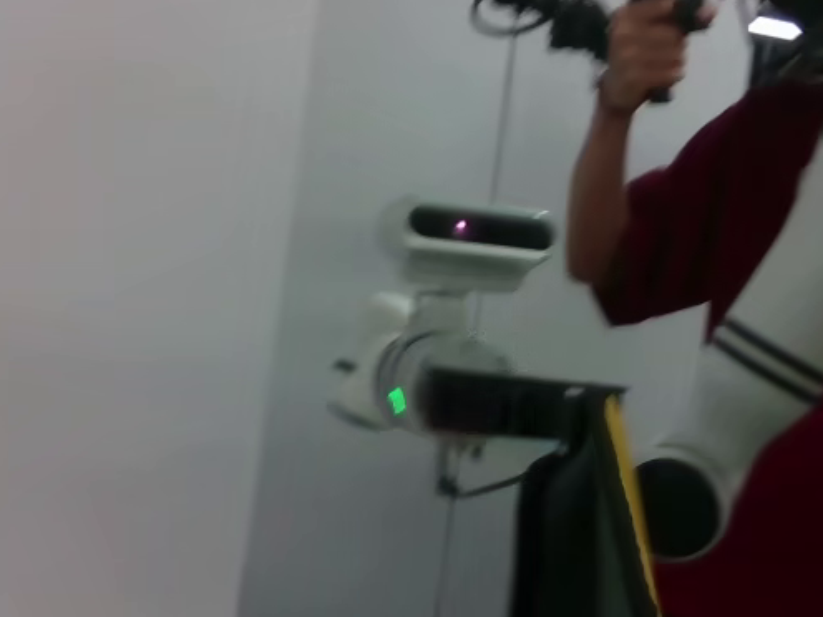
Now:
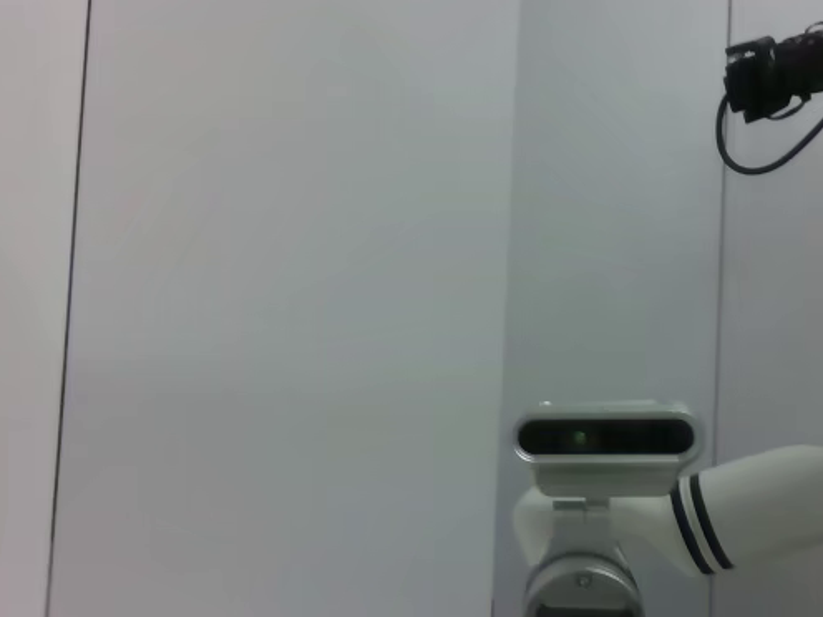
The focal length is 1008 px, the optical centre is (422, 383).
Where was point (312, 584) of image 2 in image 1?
[51, 543]
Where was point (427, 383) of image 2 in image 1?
[194, 346]
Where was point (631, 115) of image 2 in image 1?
[418, 70]
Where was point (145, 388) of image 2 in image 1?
out of view
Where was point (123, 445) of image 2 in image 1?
out of view
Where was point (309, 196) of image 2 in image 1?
[81, 132]
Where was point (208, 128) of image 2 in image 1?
out of view
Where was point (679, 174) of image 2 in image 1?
[458, 138]
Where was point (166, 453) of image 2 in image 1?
out of view
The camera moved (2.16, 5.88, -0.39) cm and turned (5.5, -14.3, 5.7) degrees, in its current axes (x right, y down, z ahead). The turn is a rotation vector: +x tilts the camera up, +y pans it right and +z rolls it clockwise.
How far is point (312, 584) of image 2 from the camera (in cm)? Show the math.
In image 1: (51, 543)
Lens distortion: small
Corrected for the turn = (51, 543) rotated by (-5.5, 14.3, -5.7) degrees = (334, 655)
Parallax in y = 655 - 584 = 71 px
Pixels from centre = 655 - 383 = 272 px
Depth = (focal length * move down - pixels from centre * move ahead) / parallax = (1008 * 5.88 - 272 * (-0.39)) / 71 = (5927.04 - (-106.08)) / 71 = 6033.12 / 71 = 85.0 cm
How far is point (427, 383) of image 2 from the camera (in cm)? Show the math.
In image 1: (194, 346)
Lens distortion: small
Corrected for the turn = (194, 346) rotated by (-5.5, 14.3, -5.7) degrees = (451, 453)
Parallax in y = 453 - 383 = 70 px
Pixels from centre = 453 - 383 = 70 px
Depth = (focal length * move down - pixels from centre * move ahead) / parallax = (1008 * 5.88 - 70 * (-0.39)) / 70 = (5927.04 - (-27.3)) / 70 = 5954.34 / 70 = 85.1 cm
